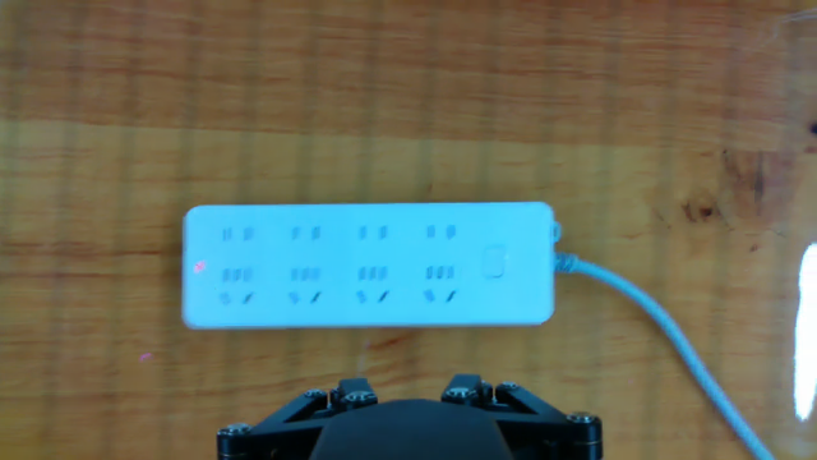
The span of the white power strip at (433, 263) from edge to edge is 75 millimeters.
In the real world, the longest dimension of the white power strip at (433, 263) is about 229 millimeters.
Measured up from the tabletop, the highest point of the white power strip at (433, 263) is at 29 millimeters.
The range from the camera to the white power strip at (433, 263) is 358 millimeters.
